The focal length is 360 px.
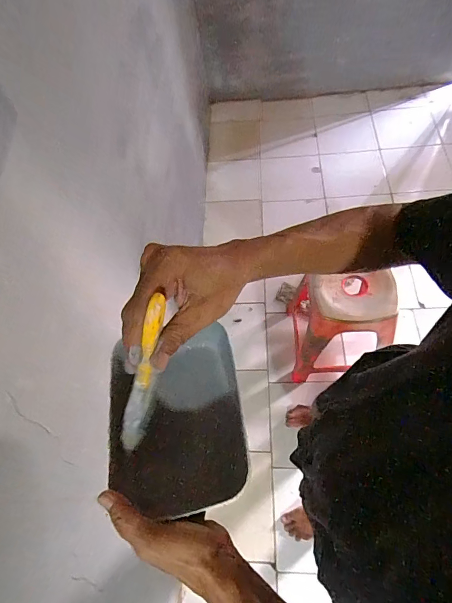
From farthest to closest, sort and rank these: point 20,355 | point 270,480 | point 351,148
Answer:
point 351,148
point 270,480
point 20,355

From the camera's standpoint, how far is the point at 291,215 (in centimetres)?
170.8

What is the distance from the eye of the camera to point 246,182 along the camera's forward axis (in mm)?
1804

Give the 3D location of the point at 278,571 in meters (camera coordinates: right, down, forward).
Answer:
(0.161, 0.828, 1.108)

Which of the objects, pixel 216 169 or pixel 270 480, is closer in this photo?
pixel 270 480

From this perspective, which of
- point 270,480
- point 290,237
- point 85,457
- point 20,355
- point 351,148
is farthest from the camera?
point 351,148

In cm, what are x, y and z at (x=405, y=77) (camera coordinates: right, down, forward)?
(103.8, -129.7, 208.8)

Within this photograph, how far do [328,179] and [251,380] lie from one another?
1083mm

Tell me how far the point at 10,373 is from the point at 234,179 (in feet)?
5.127

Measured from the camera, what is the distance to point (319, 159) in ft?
5.881

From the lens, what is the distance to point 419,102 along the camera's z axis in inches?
72.18

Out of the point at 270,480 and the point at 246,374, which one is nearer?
the point at 270,480

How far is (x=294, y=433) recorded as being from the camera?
1305 mm

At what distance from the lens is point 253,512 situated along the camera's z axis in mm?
1186

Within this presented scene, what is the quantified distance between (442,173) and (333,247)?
1822 mm

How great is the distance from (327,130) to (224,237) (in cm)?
78.0

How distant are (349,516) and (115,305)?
52.8 cm

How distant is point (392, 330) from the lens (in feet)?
3.417

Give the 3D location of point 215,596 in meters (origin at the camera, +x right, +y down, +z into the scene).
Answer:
(-0.009, 0.256, 0.313)

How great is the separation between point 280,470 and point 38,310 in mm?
1047

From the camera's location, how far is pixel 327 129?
1817 mm

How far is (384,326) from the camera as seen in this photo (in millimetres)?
1031

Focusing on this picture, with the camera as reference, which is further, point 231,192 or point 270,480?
point 231,192
